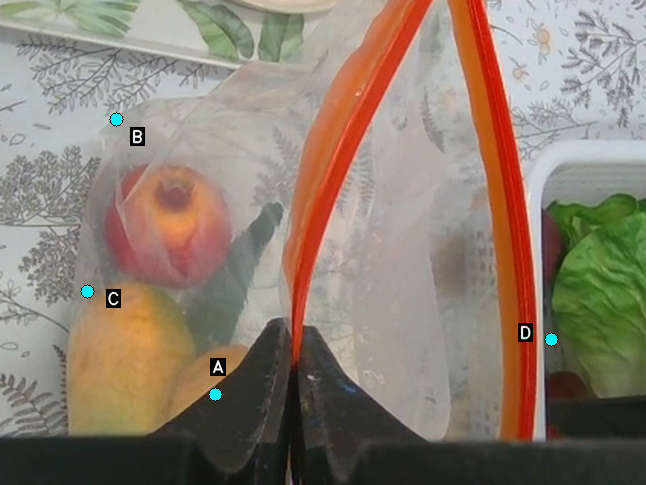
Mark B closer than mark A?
nope
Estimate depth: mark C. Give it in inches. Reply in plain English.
I'd say 12.3 in.
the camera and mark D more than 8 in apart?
yep
